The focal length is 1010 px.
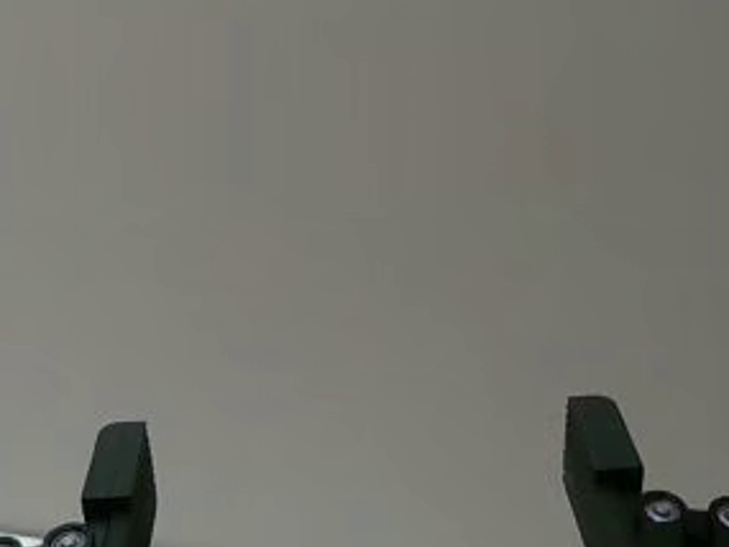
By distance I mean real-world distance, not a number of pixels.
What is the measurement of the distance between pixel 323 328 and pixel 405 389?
41 millimetres

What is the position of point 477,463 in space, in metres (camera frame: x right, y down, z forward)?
(0.045, 0.076, 0.420)

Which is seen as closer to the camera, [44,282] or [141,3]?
[141,3]

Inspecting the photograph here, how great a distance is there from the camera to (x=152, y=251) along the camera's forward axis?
0.416 metres

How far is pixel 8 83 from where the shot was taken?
397 millimetres

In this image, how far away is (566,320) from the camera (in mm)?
379

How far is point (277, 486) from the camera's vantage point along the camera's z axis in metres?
0.454

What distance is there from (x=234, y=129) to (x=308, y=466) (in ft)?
0.503

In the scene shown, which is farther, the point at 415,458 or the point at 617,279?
the point at 415,458

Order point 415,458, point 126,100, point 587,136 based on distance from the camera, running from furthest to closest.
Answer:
point 415,458 > point 126,100 > point 587,136

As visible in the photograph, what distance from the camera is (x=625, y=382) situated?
38.5 centimetres

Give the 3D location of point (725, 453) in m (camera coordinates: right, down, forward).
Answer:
(0.133, 0.066, 0.387)

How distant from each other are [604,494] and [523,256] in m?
0.222

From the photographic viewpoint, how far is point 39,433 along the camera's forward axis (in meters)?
0.479

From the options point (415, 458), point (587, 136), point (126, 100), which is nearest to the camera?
point (587, 136)

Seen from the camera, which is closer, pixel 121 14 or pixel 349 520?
pixel 121 14

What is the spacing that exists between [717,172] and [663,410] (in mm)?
97

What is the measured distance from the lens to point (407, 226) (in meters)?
0.380

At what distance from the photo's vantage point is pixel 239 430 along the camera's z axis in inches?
17.55

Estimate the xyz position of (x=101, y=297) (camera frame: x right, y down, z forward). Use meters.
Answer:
(-0.113, 0.010, 0.434)

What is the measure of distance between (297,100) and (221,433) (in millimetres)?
160

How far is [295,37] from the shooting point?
35.6 cm

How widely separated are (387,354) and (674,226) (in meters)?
0.122
